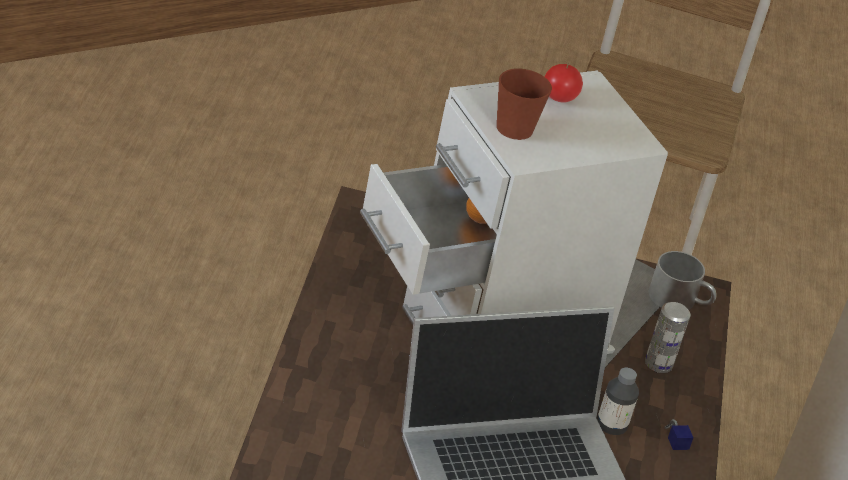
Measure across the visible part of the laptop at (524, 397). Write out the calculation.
True size ≈ 35.4 cm
Edges: (404, 405), (599, 393)
Apparent size = √((599 - 404)² + (405 - 393)²) = 195 px
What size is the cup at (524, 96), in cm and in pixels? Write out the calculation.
True size ≈ 11.6 cm
Edges: (522, 139), (526, 69)
Apparent size = √((526 - 522)² + (139 - 69)²) = 70 px
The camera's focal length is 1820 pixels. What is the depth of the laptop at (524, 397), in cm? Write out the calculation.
Distance = focal length · true size / apparent size = 1820 · 35.4 / 195 = 330.4 cm
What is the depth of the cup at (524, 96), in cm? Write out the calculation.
Distance = focal length · true size / apparent size = 1820 · 11.6 / 70 = 301.6 cm
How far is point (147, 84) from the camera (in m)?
5.425
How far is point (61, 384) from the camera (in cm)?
439.4
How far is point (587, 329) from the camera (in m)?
3.109
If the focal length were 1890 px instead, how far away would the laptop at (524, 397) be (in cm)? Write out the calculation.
Distance = focal length · true size / apparent size = 1890 · 35.4 / 195 = 343.1 cm
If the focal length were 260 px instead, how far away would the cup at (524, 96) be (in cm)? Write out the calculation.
Distance = focal length · true size / apparent size = 260 · 11.6 / 70 = 43.1 cm
